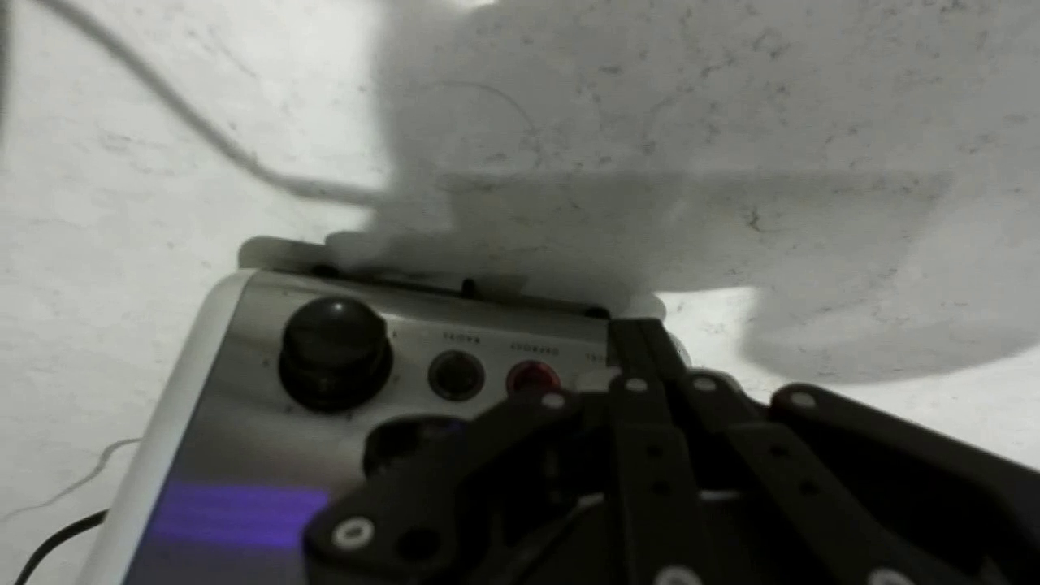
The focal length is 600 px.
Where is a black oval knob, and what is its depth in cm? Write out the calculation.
Position in the image: (337, 358)
Edges: (335, 297), (335, 410)
Apparent span = 410 - 297 = 113 px
Actual span ≈ 3.0 cm
Distance from the camera = focal length · actual span / apparent span = 600 · 3.0 / 113 = 15.9 cm
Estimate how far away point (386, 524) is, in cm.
8.7
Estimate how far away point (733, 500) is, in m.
0.096
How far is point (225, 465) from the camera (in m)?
0.143
